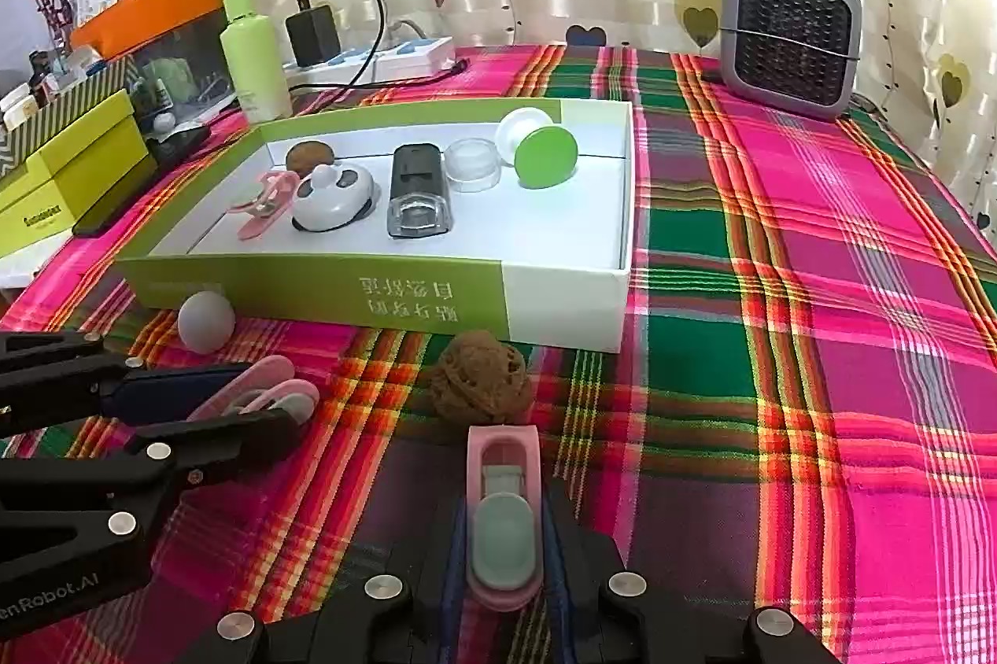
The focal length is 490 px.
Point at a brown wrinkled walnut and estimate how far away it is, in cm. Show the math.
Pixel: (481, 385)
Edges: (429, 379), (527, 376)
Span in pixels = √((527 − 429)² + (379 − 376)²) = 98 px
True span ≈ 2.7 cm
Depth = focal length × true span ÷ span in pixels = 490 × 2.7 ÷ 98 = 13.5 cm
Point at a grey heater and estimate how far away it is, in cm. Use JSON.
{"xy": [792, 19], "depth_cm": 24.3}
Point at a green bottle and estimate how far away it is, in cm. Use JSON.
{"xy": [249, 44], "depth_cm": 30.5}
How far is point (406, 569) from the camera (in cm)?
8.5
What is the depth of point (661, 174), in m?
0.23
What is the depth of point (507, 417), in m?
0.13
